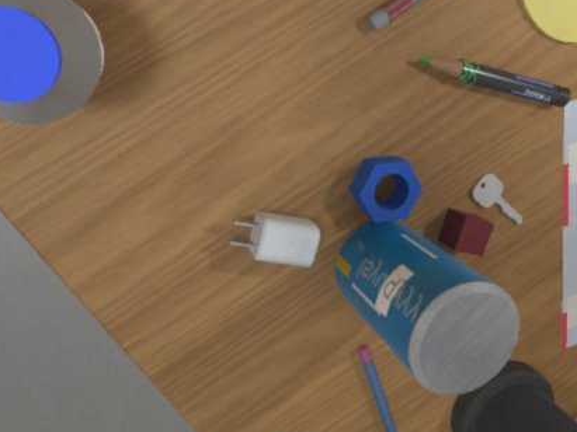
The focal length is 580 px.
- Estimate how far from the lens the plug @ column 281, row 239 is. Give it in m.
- 0.352 m
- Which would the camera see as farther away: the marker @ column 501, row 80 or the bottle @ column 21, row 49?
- the marker
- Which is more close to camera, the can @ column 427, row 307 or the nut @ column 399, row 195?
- the can
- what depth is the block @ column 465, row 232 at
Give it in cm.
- 38.8 cm
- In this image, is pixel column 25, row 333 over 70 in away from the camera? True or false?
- false
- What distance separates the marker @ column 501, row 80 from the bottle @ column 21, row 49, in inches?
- 11.3 in
